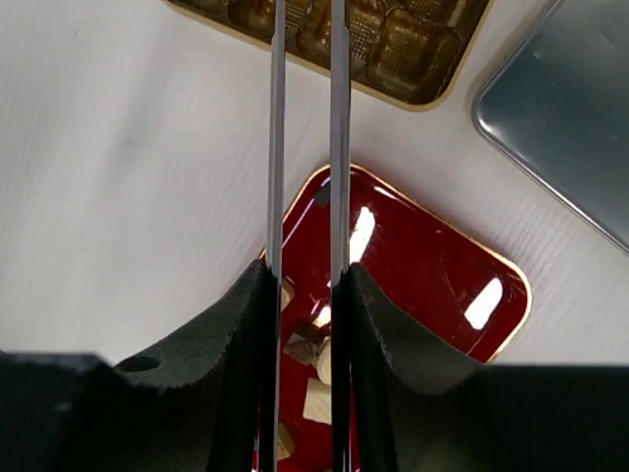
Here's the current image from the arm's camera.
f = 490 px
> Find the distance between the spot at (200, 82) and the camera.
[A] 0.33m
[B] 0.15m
[A]
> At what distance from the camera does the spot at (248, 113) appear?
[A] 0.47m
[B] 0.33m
[B]
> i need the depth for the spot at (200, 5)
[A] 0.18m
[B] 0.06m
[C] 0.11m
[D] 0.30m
[D]
